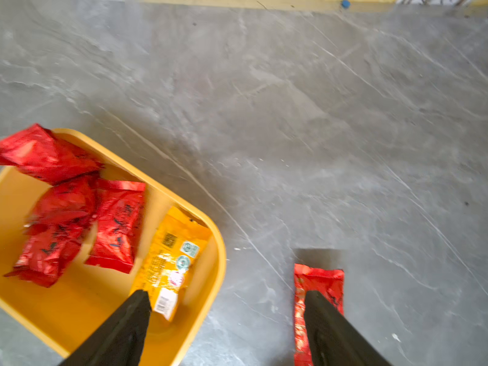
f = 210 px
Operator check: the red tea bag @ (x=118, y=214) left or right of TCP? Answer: left
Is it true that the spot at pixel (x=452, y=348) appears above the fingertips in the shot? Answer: nope
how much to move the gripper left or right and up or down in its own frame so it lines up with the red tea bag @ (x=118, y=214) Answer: 12.1cm to the left, 4.5cm down
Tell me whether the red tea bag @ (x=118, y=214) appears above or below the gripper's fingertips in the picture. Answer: above
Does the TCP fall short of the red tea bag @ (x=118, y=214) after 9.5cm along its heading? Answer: yep
